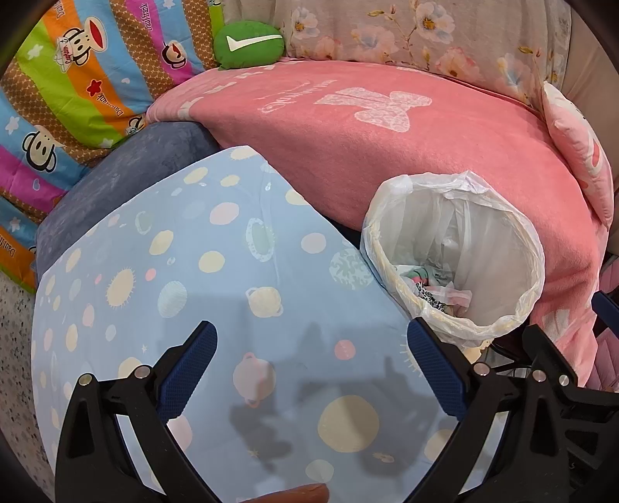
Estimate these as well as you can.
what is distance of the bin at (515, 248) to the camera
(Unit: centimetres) 25.7 centimetres
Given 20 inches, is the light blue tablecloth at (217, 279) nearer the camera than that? yep
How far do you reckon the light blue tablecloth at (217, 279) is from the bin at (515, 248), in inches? 16.3 inches
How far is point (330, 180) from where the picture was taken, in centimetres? 46.1 centimetres
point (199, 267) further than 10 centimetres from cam yep
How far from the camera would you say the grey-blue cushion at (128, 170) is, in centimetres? 50.8 centimetres
